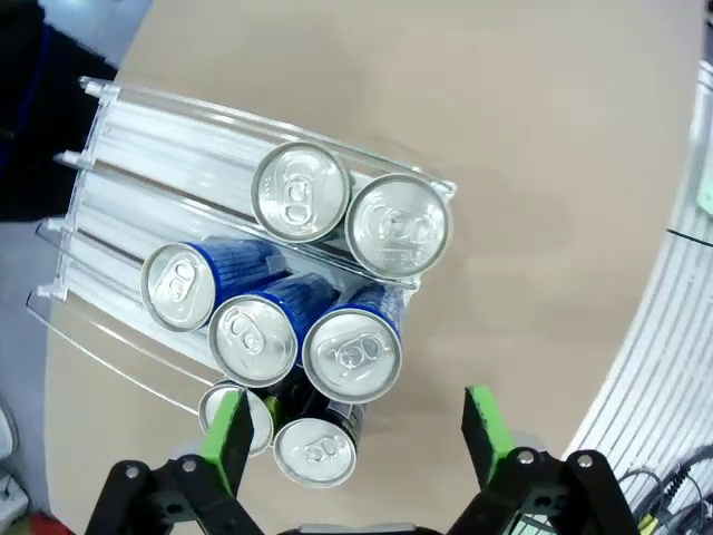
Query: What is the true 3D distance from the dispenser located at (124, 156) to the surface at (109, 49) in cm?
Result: roughly 147.9cm
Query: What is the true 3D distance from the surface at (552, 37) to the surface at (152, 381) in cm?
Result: roughly 53.1cm
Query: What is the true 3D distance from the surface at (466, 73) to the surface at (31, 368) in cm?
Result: roughly 211.6cm
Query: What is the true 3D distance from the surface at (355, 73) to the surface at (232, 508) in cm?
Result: roughly 33.6cm
